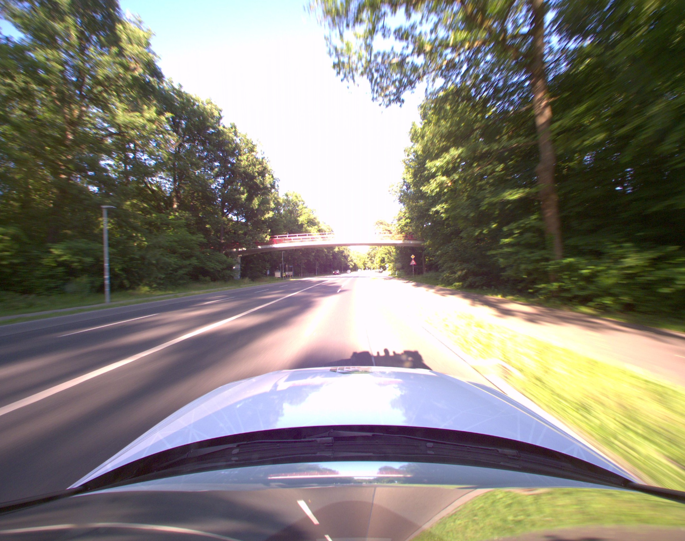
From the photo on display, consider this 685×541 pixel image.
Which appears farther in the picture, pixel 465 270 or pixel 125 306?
pixel 465 270

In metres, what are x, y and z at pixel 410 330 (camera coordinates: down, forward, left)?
(1.56, 6.65, -1.64)

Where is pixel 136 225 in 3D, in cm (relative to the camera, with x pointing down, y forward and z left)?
(-298, 1794, 1478)

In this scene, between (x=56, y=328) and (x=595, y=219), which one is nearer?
(x=56, y=328)

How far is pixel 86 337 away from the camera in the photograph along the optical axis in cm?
612

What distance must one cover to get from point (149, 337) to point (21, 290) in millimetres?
13985

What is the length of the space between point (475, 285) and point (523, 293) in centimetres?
495

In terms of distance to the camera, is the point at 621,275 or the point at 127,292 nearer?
the point at 621,275

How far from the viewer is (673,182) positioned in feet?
22.6

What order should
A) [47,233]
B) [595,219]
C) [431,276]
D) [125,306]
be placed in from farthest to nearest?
1. [431,276]
2. [47,233]
3. [125,306]
4. [595,219]

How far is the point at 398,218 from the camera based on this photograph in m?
51.0

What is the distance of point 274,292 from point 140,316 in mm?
9599

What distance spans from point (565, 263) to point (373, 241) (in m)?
31.1

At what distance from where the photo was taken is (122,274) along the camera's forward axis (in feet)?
58.6

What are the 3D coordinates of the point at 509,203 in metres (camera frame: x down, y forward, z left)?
(-2.70, 10.78, -6.84)

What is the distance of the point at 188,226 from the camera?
2828cm

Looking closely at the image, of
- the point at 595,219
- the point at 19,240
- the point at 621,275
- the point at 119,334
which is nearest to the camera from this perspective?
the point at 119,334

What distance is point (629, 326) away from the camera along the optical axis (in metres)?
6.13

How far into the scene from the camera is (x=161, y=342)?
563 centimetres

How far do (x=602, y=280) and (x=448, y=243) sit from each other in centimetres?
1301

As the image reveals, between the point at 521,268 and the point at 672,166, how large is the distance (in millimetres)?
5218

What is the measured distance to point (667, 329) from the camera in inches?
229

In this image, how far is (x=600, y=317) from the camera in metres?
7.14
